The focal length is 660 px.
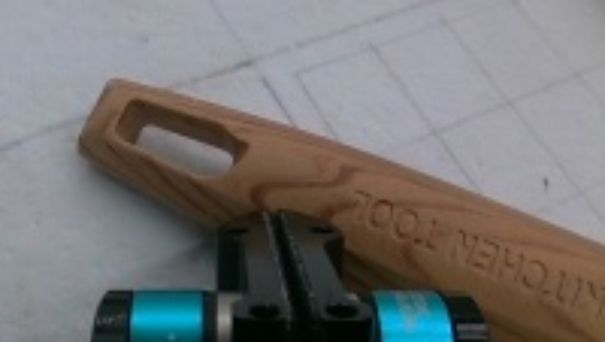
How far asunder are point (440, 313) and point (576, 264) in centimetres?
3.9

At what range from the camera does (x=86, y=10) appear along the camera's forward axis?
0.458 ft

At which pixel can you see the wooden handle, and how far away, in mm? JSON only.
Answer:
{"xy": [491, 289], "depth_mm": 99}

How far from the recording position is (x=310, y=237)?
0.093m

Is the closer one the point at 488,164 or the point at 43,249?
the point at 43,249

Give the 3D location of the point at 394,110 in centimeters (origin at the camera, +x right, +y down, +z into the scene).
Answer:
(1.8, -1.2, 14.2)

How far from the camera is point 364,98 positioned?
0.142m

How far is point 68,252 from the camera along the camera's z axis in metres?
0.111

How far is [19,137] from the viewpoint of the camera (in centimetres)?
12.0

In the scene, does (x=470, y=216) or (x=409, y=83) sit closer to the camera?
(x=470, y=216)

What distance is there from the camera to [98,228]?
11.4cm

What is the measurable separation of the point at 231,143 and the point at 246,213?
1.7cm

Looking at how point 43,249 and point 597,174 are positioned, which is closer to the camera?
point 43,249

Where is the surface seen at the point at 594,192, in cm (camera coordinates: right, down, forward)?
(5.7, 0.5, 14.0)

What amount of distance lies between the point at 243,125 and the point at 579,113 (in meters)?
0.078

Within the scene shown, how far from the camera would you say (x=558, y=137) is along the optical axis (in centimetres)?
14.6

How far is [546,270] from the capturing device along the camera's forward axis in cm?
10.9

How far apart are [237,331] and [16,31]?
0.301ft
